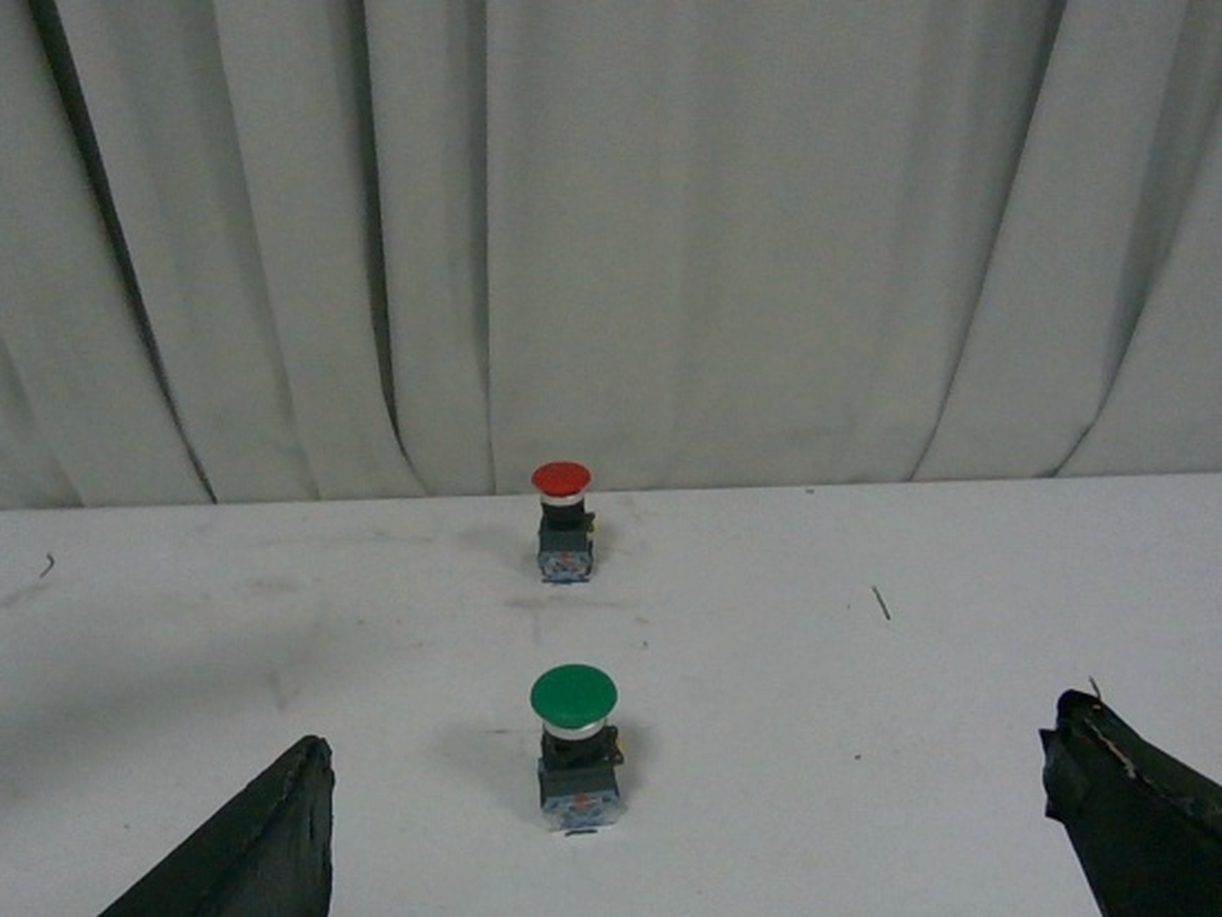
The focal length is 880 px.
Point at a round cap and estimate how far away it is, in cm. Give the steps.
Location: (572, 696)
Edges: (532, 701), (616, 701)
Apparent size = 616 − 532 = 84 px
Actual size ≈ 3.7 cm
Distance = focal length × actual size ÷ apparent size = 880 × 3.7 ÷ 84 = 38.8 cm
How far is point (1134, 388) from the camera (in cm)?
64.3
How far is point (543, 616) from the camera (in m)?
0.57
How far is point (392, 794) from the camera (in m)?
0.45
